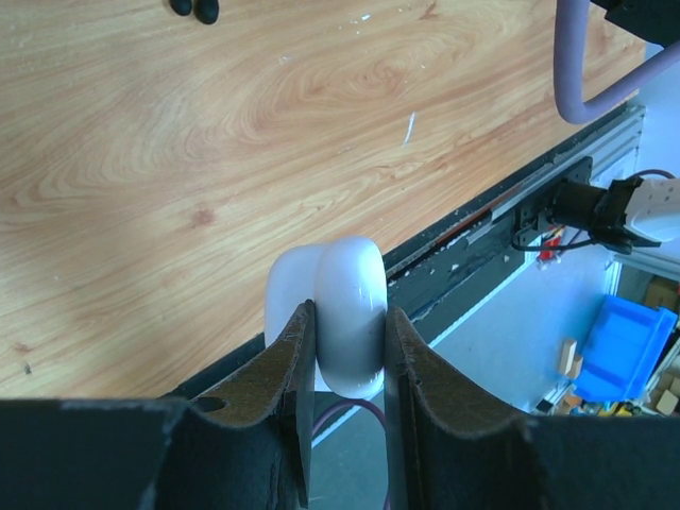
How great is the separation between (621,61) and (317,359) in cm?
74.5

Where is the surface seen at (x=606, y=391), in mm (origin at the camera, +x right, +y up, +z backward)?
(546, -280, -914)

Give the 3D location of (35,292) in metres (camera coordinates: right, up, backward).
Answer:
(-0.177, -0.022, -0.271)

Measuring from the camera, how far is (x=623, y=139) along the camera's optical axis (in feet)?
2.508

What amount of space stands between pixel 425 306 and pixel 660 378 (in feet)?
14.726

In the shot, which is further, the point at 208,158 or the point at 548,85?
the point at 548,85

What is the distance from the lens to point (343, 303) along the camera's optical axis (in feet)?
0.452

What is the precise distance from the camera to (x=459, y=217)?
524mm

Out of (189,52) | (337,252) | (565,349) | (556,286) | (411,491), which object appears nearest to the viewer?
(411,491)

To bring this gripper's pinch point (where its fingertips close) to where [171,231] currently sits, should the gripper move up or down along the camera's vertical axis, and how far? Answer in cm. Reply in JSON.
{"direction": "up", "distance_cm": 3.5}

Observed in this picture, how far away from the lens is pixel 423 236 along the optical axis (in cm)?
49.5

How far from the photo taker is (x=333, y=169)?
15.04 inches

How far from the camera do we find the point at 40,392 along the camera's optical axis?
0.953ft

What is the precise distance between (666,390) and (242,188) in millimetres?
4757

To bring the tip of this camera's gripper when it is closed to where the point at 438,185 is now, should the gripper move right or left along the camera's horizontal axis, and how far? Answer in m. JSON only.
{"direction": "right", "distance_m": 0.099}

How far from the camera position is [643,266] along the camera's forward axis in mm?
900

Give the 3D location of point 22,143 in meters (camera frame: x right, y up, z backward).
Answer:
(-0.166, 0.058, -0.245)

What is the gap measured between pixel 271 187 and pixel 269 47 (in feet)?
0.319

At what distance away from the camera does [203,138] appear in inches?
12.01

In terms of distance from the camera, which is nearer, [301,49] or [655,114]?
[301,49]

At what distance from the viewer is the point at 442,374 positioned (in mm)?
90

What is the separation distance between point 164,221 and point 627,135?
2.577ft

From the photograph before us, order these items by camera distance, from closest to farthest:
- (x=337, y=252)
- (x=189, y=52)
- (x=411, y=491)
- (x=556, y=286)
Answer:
1. (x=411, y=491)
2. (x=337, y=252)
3. (x=189, y=52)
4. (x=556, y=286)

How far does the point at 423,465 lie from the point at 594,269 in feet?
3.043

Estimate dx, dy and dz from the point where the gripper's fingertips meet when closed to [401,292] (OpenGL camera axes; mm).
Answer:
(62, -22, -346)

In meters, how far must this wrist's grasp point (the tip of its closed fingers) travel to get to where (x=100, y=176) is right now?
0.201

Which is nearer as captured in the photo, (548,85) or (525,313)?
(548,85)
